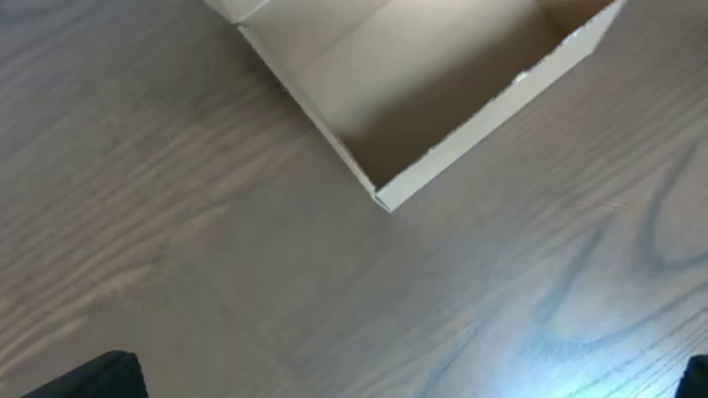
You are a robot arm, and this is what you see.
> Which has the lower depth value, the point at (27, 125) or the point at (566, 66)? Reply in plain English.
The nearer one is the point at (566, 66).
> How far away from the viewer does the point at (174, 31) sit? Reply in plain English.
The point at (174, 31) sits about 46.7 centimetres away.
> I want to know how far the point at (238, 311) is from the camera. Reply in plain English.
About 43.2 centimetres from the camera.
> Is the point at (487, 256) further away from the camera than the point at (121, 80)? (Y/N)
N.
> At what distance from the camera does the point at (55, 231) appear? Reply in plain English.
46.1 centimetres, roughly.
